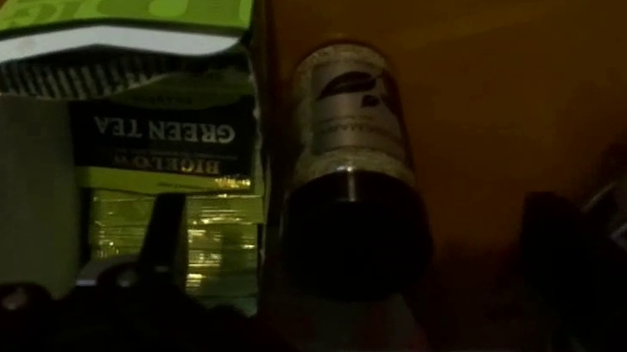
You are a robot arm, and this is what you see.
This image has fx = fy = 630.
Need depth of pixel [99, 180] from the camera.
A: 22.8 cm B: 42.5 cm C: 12.2 cm D: 6.6 cm
=> A: 22.8 cm
Need depth of the spice bottle seen at [351, 116] from the camera.
A: 14.6 cm B: 20.9 cm C: 10.2 cm
=> B: 20.9 cm
Need depth of pixel [147, 237] from the camera.
A: 12.8 cm B: 19.3 cm C: 8.5 cm D: 5.6 cm
=> A: 12.8 cm
Need depth of pixel [459, 149] from the camera.
A: 27.7 cm B: 44.9 cm
=> A: 27.7 cm
Need depth of pixel [232, 89] from the camera.
A: 20.9 cm B: 42.2 cm
=> A: 20.9 cm
